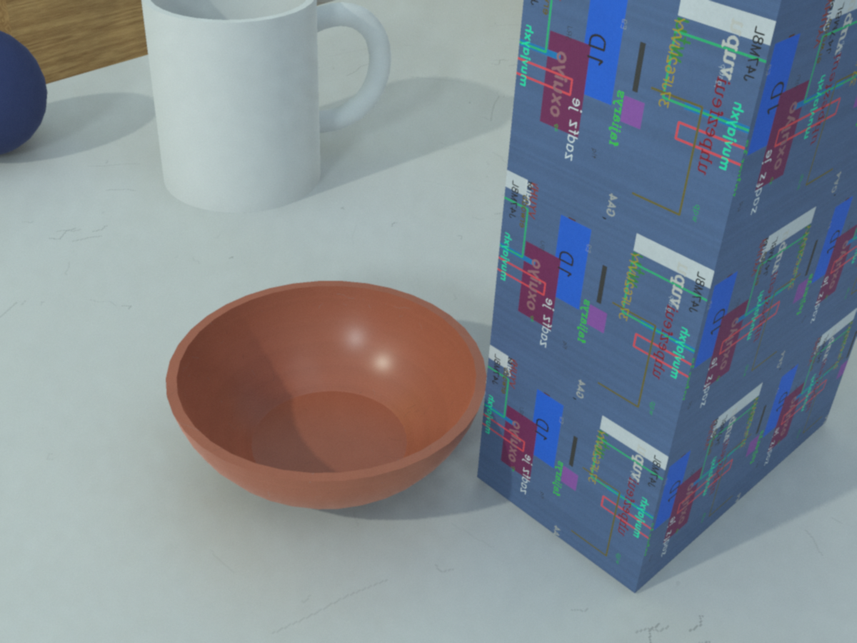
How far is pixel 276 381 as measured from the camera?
324mm

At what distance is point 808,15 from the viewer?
0.187 metres

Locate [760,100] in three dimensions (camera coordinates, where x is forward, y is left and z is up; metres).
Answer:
(0.189, -0.062, 0.041)

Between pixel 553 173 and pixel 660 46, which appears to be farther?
pixel 553 173

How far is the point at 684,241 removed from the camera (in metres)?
0.212

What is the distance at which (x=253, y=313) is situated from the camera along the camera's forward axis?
320 millimetres

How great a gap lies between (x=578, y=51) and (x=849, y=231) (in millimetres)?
96

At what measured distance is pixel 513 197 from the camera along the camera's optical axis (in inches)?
9.64

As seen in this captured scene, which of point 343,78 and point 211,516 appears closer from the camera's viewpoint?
point 211,516

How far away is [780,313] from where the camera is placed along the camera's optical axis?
25.1 cm

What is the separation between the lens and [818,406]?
0.315 metres

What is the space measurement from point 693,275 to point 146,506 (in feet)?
0.551

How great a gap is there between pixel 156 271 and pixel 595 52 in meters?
0.227

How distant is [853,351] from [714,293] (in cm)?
17.5

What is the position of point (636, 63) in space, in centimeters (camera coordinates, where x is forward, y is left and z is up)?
(20.4, -4.2, 5.2)

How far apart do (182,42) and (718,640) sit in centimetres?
28.2

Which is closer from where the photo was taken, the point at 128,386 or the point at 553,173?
the point at 553,173

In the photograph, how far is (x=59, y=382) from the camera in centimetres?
33.1

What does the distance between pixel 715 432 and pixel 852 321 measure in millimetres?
73

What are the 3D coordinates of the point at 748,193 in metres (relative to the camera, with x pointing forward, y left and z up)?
(0.204, -0.065, 0.026)

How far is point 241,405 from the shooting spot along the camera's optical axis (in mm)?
313

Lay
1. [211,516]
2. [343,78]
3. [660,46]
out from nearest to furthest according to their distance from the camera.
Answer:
[660,46] → [211,516] → [343,78]

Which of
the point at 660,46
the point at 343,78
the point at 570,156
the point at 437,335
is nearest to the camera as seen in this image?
the point at 660,46
